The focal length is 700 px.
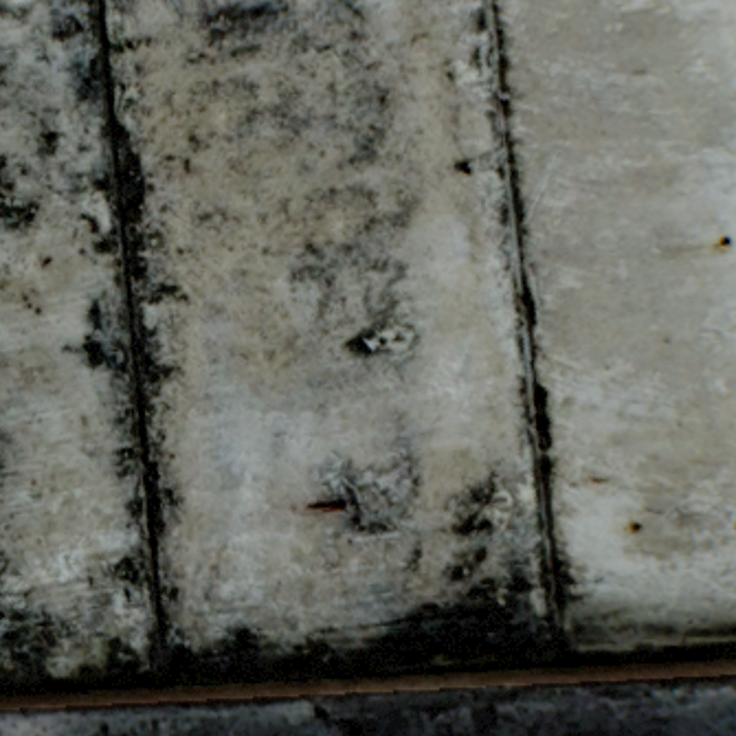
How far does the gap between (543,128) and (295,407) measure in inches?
45.1

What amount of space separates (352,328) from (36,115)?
4.11 ft

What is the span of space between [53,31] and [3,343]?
1044mm

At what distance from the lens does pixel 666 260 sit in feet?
7.51

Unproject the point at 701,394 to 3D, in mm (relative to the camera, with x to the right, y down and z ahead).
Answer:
(967, 73, 2304)

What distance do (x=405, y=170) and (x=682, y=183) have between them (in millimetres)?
816

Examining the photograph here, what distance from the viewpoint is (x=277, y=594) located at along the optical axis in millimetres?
2226

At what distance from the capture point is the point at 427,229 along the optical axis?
2238 mm

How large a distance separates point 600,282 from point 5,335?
1.89 m

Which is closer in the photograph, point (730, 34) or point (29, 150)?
point (29, 150)

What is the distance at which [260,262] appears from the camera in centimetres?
220

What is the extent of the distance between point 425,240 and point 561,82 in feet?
2.06

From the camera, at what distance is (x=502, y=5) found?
2.24m

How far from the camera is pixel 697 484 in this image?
231 cm

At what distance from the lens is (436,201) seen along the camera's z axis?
88.1 inches

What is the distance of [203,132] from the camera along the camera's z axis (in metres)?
2.18

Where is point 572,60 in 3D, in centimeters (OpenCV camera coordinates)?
(60, -94, 226)

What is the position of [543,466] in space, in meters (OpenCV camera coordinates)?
(0.51, 0.30, 2.28)

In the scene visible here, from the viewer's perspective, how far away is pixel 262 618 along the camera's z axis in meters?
2.22
